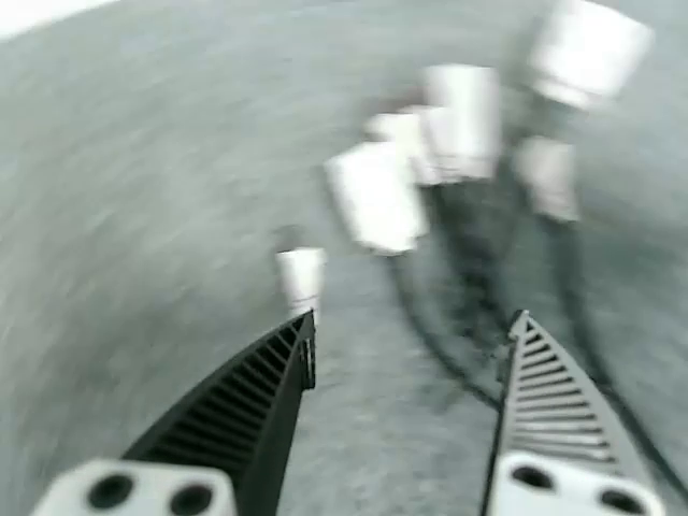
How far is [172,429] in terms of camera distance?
8.7 cm

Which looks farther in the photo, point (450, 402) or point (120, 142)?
point (120, 142)

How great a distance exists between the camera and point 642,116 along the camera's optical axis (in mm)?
241

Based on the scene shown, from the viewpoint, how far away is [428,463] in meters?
0.218

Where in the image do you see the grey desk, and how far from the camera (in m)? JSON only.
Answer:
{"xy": [129, 215], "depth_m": 0.290}

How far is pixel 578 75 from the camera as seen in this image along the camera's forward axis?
0.784 ft

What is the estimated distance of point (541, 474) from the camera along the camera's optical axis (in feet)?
0.243

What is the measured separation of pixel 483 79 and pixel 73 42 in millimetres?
280

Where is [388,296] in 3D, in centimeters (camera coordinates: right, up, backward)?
(2.3, -1.9, -24.4)

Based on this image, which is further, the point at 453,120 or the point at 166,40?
the point at 166,40

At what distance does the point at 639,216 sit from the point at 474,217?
0.074 meters

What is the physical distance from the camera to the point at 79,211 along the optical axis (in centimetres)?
29.9

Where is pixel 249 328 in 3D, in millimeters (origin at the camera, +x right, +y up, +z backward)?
(-49, -37, -255)

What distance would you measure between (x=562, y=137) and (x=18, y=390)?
324 millimetres

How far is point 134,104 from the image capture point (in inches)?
12.32

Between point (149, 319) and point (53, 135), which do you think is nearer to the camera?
point (149, 319)

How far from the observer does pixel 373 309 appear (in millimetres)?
244

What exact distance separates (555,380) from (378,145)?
18.0cm
